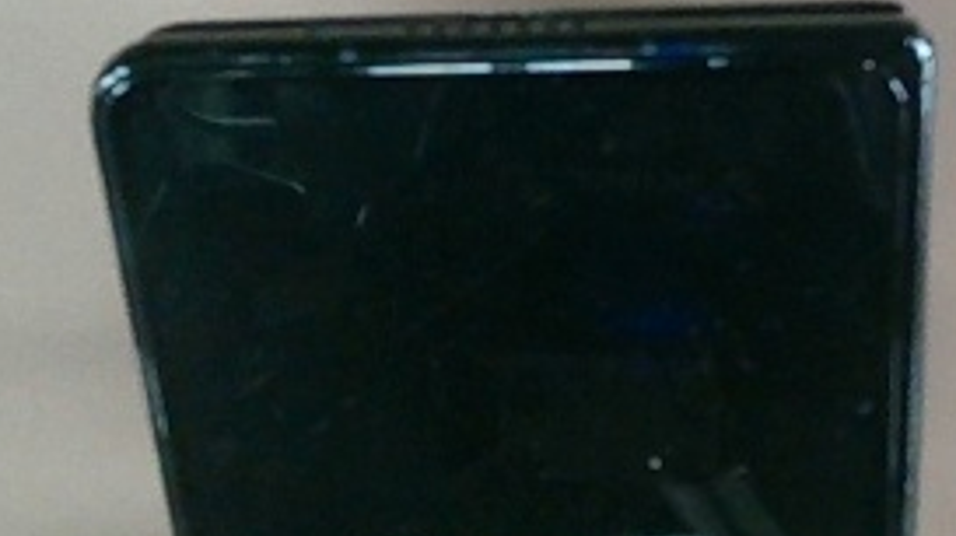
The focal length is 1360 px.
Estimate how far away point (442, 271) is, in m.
0.115
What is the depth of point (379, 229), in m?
0.114
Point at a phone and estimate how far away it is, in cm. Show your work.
Pixel: (530, 310)
Edge pixels: (173, 516), (908, 516)
Apparent span = 908 - 173 = 735 px
Real span: about 6.8 cm
Depth = focal length * real span / apparent span = 1360 * 6.8 / 735 = 12.6 cm
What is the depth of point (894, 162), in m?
0.112
